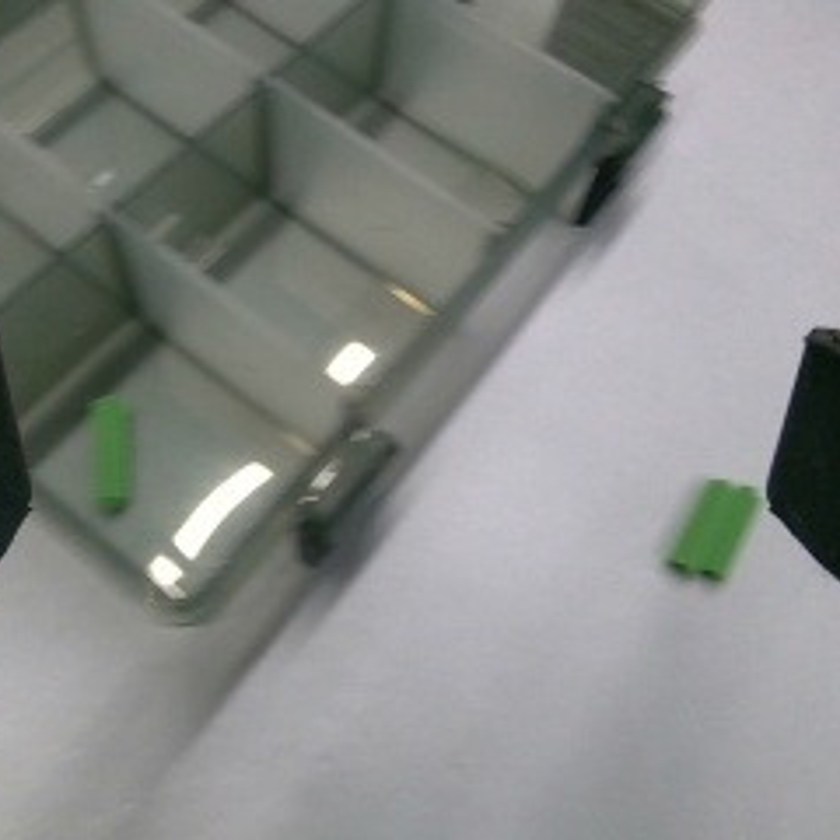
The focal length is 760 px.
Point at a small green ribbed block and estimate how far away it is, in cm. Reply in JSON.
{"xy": [726, 505], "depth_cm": 17.8}
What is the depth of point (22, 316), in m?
0.146
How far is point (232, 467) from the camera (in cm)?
17.4
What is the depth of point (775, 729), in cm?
16.3
